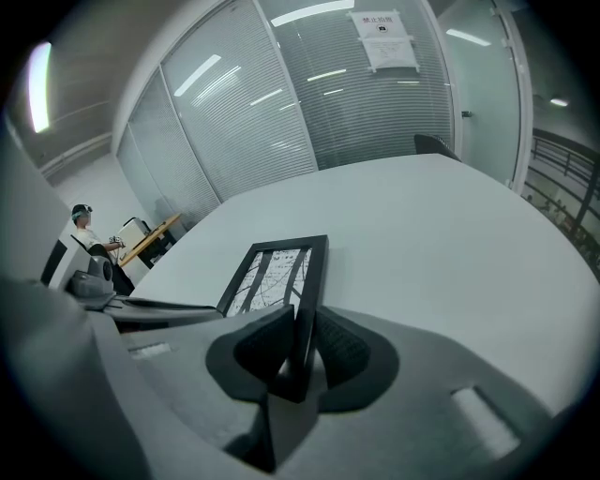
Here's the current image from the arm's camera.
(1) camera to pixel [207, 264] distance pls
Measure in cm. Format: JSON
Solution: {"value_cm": 26.8}
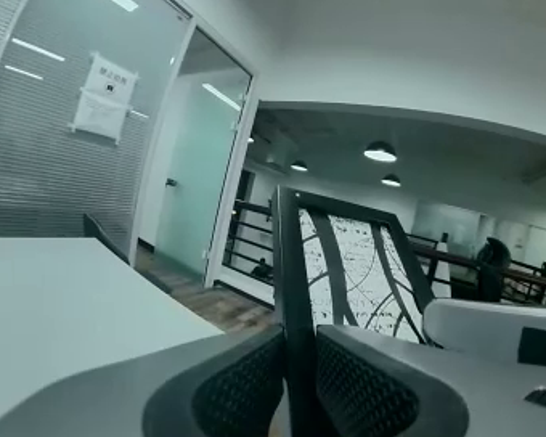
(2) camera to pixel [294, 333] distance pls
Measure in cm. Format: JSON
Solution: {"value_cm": 11.2}
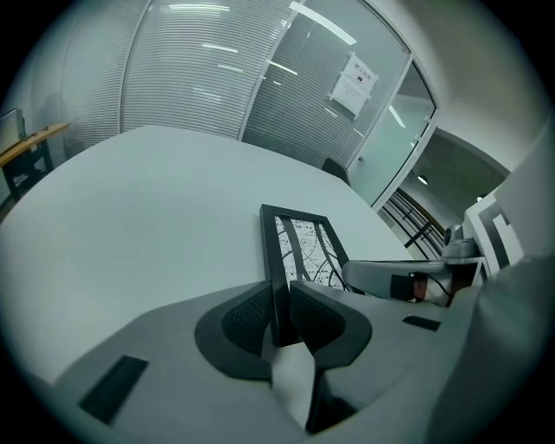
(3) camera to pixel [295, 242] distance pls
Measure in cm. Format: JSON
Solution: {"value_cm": 14.5}
